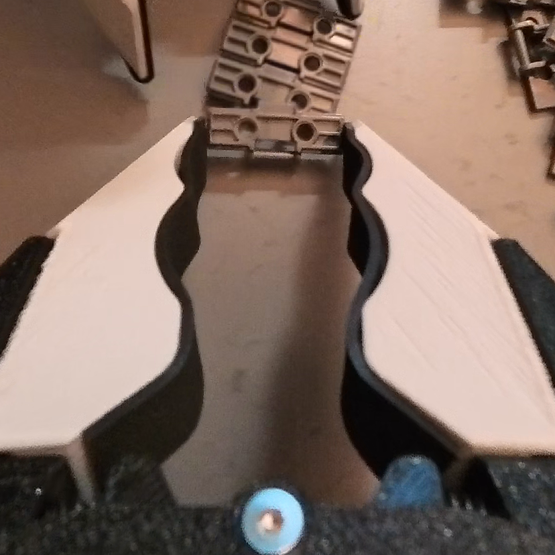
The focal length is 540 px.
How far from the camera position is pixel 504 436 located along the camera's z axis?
0.07 m

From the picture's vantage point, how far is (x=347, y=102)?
157 mm

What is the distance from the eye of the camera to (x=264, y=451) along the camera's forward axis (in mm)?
160

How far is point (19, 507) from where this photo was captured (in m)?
0.06

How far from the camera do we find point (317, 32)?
0.15 metres

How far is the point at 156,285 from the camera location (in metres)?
0.09

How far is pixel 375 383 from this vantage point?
7.4 centimetres

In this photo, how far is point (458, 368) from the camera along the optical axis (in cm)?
7.5

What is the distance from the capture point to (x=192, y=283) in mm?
158
